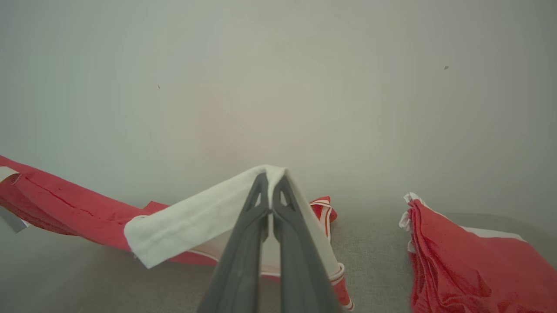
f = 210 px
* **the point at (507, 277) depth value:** 0.18m.
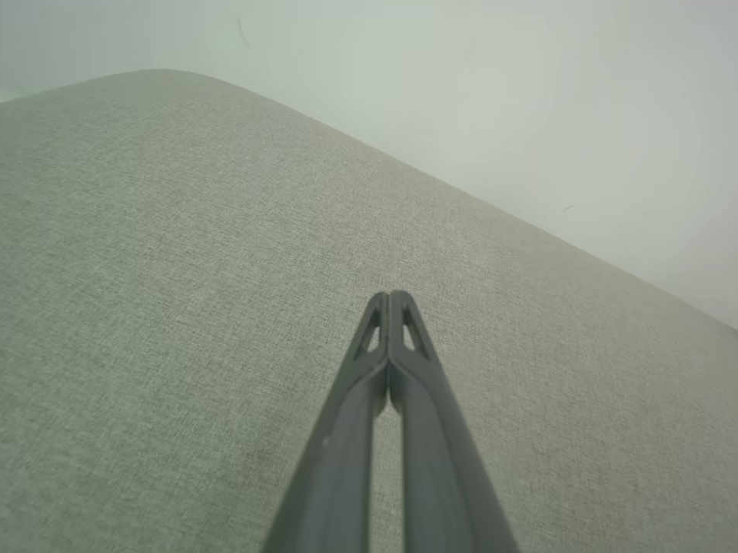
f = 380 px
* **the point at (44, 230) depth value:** 0.20m.
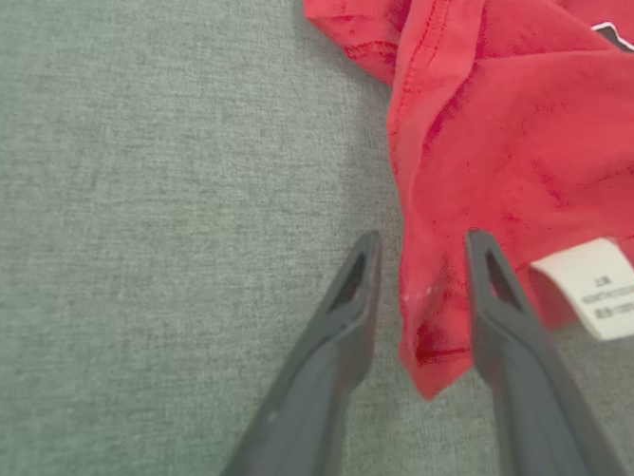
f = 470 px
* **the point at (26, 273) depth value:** 0.14m.
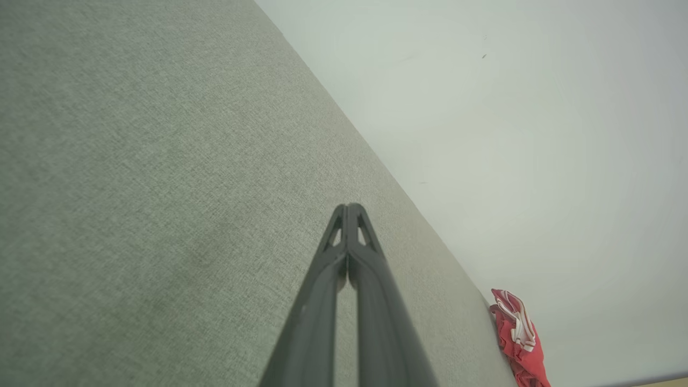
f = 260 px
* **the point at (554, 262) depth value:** 0.76m.
